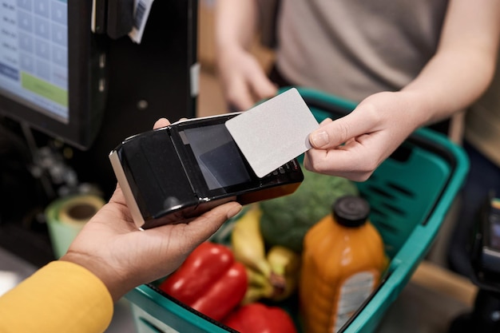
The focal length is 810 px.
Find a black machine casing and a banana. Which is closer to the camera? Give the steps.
Black machine casing: pixel (191, 172), depth ~ 73.5 cm
Banana: pixel (250, 242), depth ~ 95.6 cm
Compare the depths: 73.5 < 95.6
Closer: black machine casing
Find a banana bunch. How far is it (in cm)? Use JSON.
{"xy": [262, 263], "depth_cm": 94.0}
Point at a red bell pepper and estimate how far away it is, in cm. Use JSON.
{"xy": [208, 281], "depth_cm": 88.3}
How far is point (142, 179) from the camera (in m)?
0.719
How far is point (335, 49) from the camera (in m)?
1.126
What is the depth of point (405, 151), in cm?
99.5
